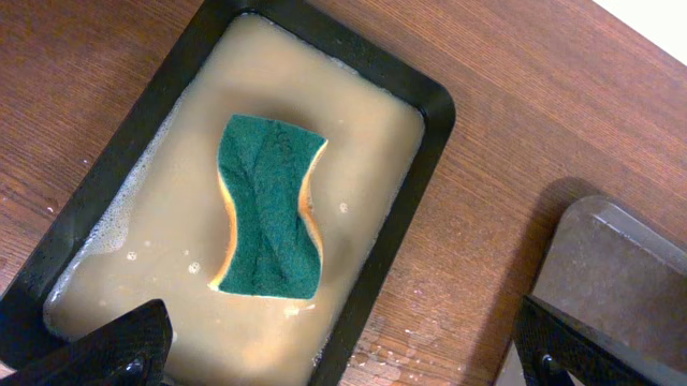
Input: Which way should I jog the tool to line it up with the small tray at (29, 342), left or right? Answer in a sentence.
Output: Relative to the end effector, the small tray at (29, 342) falls on the left.
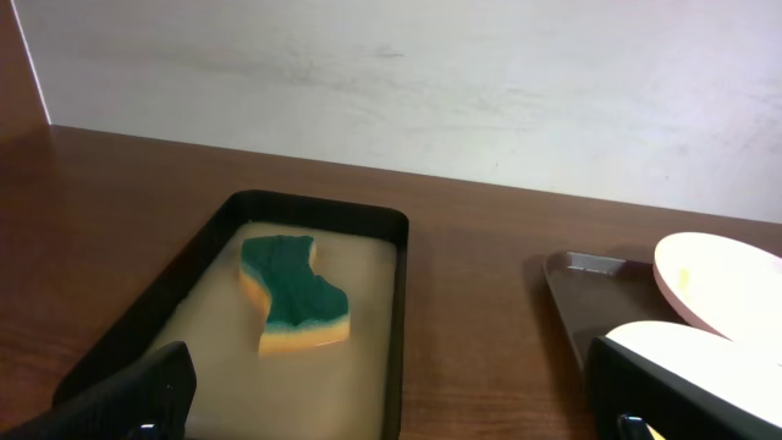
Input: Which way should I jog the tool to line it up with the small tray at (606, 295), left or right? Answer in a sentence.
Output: Relative to the end effector, the small tray at (606, 295) falls on the right.
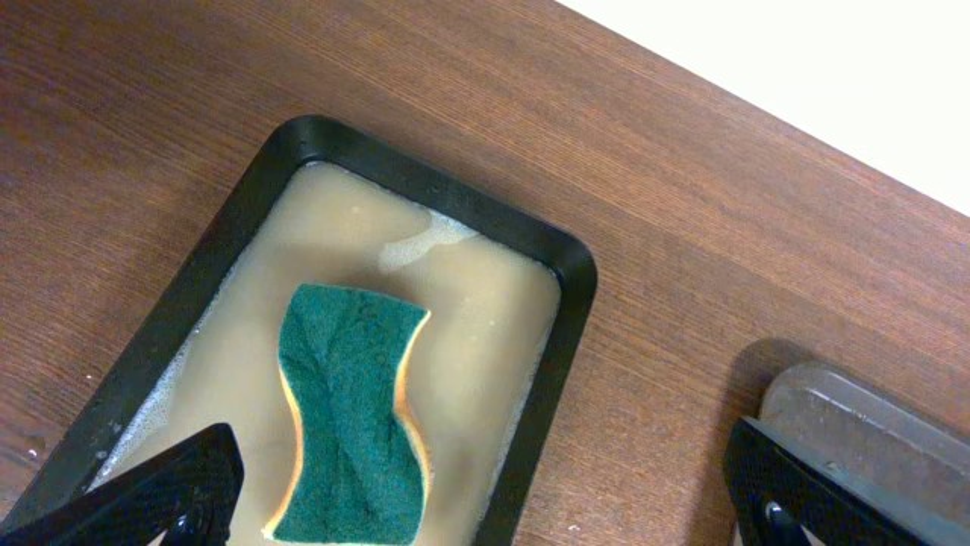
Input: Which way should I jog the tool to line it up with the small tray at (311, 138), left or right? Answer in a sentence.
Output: Relative to the end effector, the small tray at (311, 138) falls on the left.
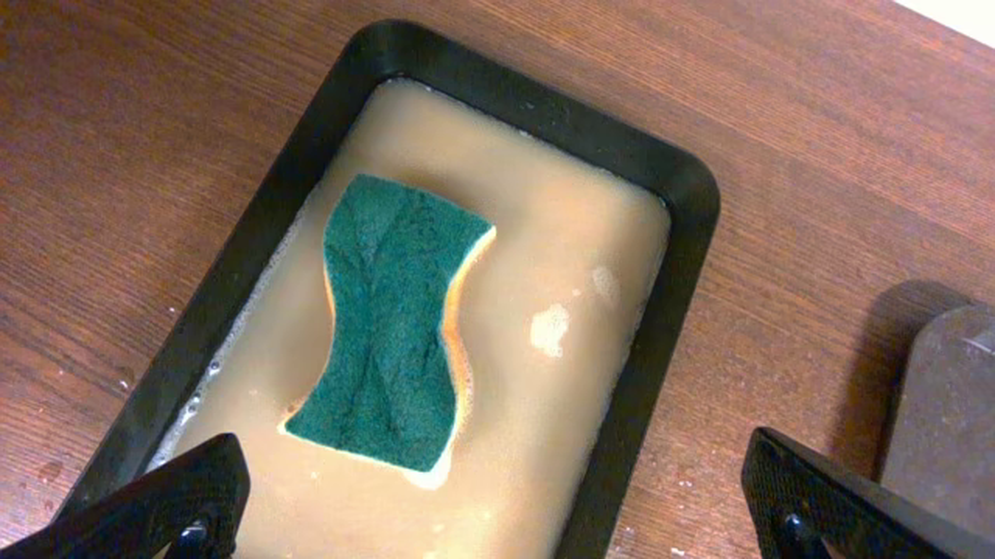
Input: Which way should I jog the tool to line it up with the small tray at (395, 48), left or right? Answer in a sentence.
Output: Relative to the end effector, the small tray falls on the left.
